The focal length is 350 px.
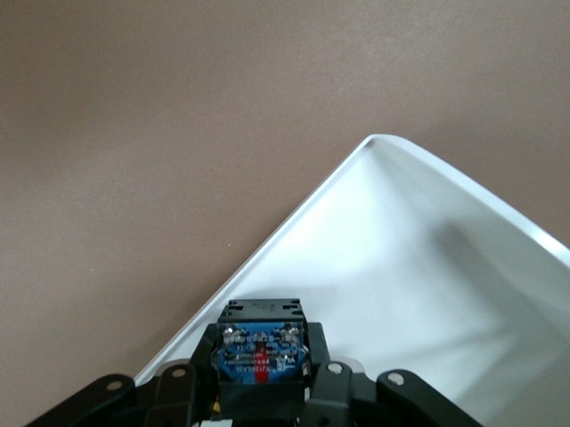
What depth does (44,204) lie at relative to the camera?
227 mm

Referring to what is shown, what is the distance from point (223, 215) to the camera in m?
0.234

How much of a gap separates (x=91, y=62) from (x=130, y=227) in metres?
0.109

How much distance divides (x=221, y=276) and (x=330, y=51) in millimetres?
168

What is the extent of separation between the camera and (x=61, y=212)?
0.749 ft

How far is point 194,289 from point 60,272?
0.092 m

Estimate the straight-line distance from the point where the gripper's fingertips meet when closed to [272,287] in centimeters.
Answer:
5.4

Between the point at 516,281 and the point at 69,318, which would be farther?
the point at 69,318

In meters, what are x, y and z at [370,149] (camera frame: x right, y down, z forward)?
(0.054, -0.043, 0.224)

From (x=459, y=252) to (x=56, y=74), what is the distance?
0.282 meters

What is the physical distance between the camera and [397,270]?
8.58 inches

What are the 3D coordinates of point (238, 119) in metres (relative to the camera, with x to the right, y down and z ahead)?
(-0.032, -0.063, 0.228)

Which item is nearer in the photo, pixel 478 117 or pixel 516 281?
pixel 516 281

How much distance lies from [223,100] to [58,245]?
0.148 metres

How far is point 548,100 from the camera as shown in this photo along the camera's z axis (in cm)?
23.6

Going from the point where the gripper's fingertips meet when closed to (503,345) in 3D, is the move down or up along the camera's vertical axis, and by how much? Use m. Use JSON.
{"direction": "down", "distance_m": 0.024}

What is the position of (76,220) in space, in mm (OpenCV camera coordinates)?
(-142, 4, 229)

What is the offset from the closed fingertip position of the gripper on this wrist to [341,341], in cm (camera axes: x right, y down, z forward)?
(4.5, 2.1, 5.5)

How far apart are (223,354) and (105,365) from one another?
17.2cm

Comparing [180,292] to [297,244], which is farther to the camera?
[180,292]

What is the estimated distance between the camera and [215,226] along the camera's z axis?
0.234 metres

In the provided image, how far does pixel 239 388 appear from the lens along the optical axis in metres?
0.114

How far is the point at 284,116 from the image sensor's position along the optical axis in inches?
9.02

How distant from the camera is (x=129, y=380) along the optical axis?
110mm

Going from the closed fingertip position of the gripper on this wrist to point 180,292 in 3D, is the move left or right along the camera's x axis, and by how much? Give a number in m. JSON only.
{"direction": "left", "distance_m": 0.063}
